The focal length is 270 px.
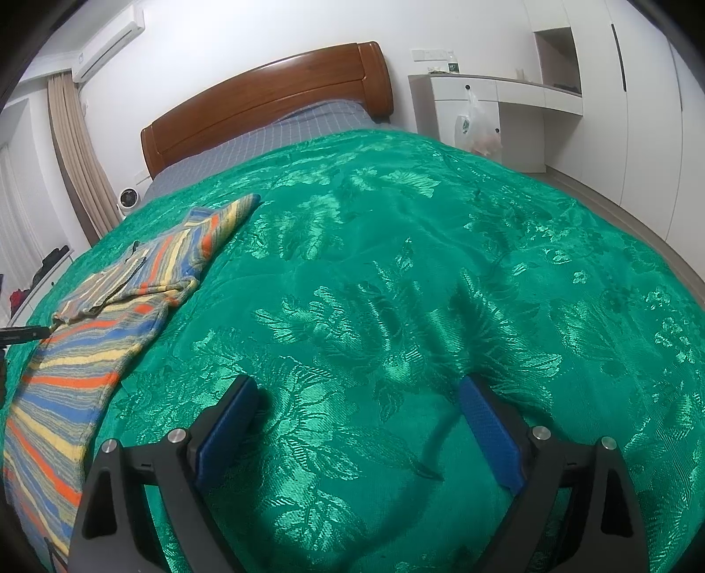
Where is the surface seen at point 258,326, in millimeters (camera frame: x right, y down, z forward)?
(-52, 13, 141)

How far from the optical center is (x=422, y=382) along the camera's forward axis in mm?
101

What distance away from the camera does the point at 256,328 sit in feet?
0.459

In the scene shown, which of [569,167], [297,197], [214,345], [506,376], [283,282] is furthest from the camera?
[569,167]

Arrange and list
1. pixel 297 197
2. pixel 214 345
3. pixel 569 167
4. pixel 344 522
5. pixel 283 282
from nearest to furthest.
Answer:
pixel 344 522 < pixel 214 345 < pixel 283 282 < pixel 297 197 < pixel 569 167

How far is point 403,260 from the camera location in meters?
0.156

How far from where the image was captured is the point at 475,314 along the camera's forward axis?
0.369 feet

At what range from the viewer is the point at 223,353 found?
0.426 ft

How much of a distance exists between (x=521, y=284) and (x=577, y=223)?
94mm

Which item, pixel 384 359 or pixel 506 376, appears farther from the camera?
pixel 384 359

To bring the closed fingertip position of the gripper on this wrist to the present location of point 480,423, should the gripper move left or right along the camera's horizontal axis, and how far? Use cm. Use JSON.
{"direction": "right", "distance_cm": 4.1}

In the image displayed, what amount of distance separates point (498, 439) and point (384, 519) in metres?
0.043

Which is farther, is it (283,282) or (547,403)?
(283,282)

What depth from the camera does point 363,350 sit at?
11.7 cm

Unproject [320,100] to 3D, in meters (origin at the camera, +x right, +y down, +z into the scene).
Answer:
(-0.207, -1.251, 1.345)

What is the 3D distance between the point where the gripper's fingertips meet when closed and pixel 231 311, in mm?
87

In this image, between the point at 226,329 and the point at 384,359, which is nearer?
the point at 384,359

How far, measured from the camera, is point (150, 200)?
1174mm

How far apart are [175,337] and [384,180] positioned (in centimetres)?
24.3

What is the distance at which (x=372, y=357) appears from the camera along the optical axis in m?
0.113

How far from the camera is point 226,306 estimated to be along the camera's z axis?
0.529ft

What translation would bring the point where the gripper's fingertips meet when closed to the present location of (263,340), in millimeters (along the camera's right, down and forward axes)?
(-47, -17, 3)

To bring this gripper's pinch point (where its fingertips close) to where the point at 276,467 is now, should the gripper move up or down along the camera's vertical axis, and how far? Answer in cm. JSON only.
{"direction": "down", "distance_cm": 2.4}

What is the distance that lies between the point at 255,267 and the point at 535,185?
277 mm

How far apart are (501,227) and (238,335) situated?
0.177m

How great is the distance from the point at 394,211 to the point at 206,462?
0.664 ft

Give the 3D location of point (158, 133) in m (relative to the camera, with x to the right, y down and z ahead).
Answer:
(-1.457, -1.253, 1.330)
